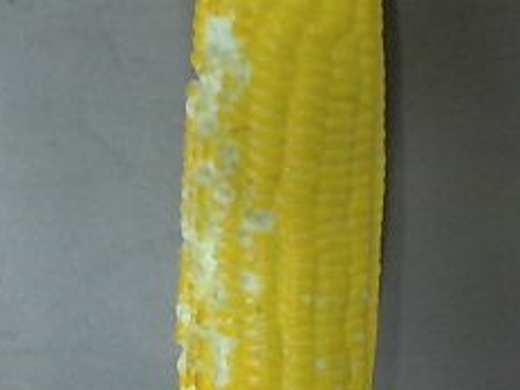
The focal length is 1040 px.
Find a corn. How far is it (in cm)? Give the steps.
Location: (283, 187)
Opposite edges: (189, 86), (382, 96)
Size in the image = √((382 − 189)² + (96 − 86)²) = 193 px
Actual size ≈ 4.6 cm
Depth = focal length × actual size ÷ size in the image = 1040 × 4.6 ÷ 193 = 24.8 cm
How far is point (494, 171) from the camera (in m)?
0.29
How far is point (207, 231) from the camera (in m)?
0.25
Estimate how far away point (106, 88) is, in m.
0.28
